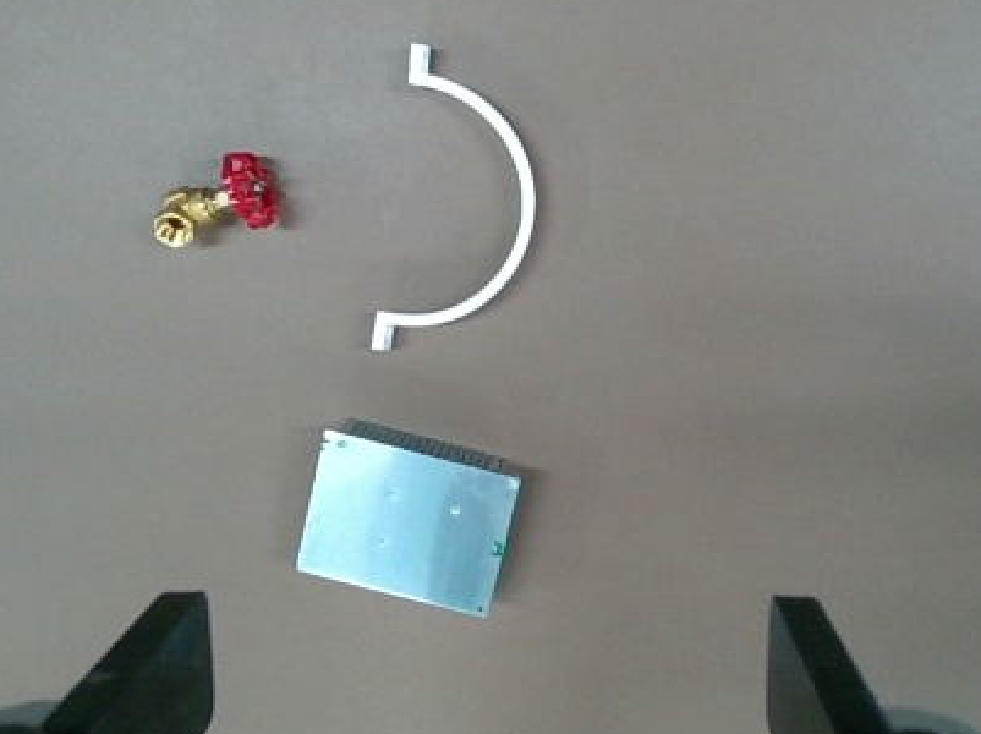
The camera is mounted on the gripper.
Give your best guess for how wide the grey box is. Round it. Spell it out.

thirteen centimetres

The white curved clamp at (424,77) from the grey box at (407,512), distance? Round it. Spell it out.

twenty-eight centimetres

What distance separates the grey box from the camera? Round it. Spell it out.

sixty-one centimetres

